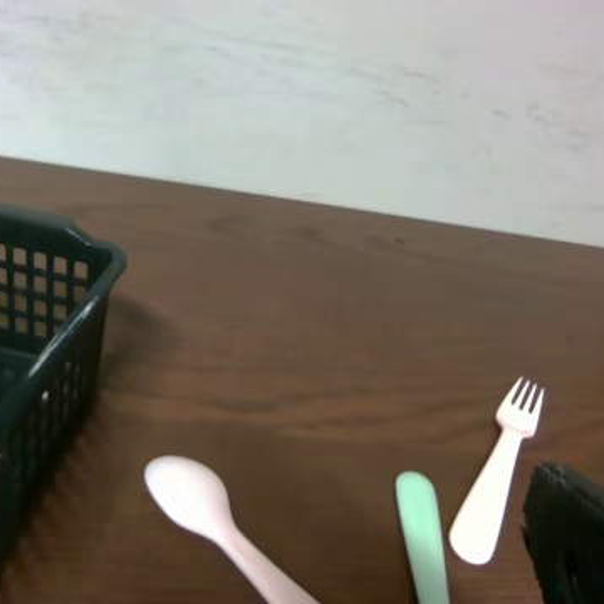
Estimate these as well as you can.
To put the spoon at [187, 487] at the image centre by sliding the object itself, should it move left or right?
1. left
2. right
=> 2
Turned upside down, would this picture show the spoon at [187, 487] on the gripper's right?
1. no
2. yes
=> 2
Suppose the fork at [477, 522] is slid to the right in the camera's view while the gripper stays still. Relative to the gripper, is the fork at [477, 522] moving away from it or toward it?
1. toward it
2. away from it
=> 2
